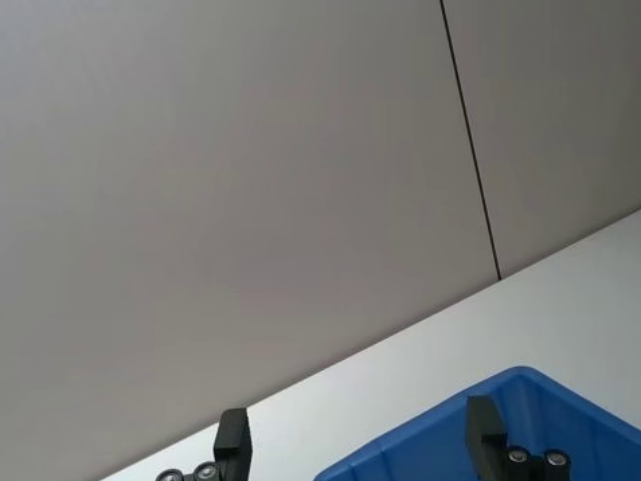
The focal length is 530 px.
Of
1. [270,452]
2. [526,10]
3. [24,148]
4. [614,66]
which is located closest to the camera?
[24,148]

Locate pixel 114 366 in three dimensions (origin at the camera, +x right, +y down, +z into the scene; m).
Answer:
(-0.199, 0.122, 0.514)

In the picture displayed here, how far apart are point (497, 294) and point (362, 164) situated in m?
0.23

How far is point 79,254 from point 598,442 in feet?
1.44

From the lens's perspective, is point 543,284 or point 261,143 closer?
point 261,143

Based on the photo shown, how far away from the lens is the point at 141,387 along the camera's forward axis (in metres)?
0.53

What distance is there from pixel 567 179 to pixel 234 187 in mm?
435

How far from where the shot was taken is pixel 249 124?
1.702ft

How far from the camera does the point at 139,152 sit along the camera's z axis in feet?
1.60

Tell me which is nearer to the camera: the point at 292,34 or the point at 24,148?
the point at 24,148

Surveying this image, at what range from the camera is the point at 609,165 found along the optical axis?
0.70 m

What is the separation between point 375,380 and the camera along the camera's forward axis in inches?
21.39

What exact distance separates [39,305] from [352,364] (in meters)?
0.32

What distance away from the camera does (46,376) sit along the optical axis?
493 mm

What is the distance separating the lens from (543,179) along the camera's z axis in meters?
0.67

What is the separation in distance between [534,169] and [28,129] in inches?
21.86

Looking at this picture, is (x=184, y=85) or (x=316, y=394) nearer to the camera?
(x=184, y=85)

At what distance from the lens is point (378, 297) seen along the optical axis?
2.001 ft

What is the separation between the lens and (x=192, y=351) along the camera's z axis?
54.0cm

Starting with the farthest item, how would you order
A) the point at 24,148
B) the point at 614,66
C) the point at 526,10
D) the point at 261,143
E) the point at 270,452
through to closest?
the point at 614,66 > the point at 526,10 > the point at 261,143 > the point at 270,452 > the point at 24,148

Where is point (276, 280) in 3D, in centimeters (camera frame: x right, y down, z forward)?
(-4.7, 4.2, 55.9)

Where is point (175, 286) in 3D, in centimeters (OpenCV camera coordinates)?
(-14.2, 4.5, 52.1)

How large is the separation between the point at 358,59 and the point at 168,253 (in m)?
0.27
